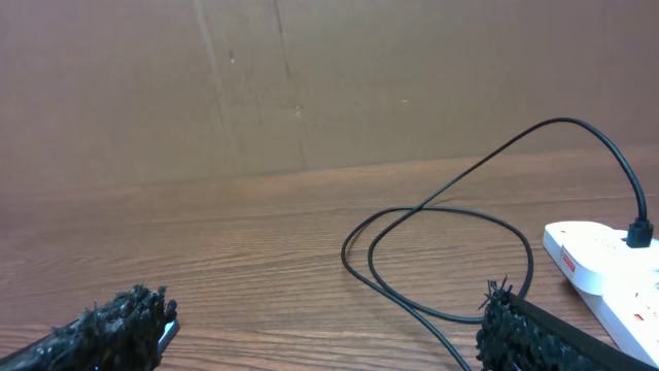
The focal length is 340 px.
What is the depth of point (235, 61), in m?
0.59
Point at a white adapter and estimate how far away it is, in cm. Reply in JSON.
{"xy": [610, 269], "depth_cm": 25.5}
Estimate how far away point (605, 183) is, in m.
0.45
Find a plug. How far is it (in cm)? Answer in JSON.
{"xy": [639, 235], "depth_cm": 25.7}
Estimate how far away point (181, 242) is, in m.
0.49
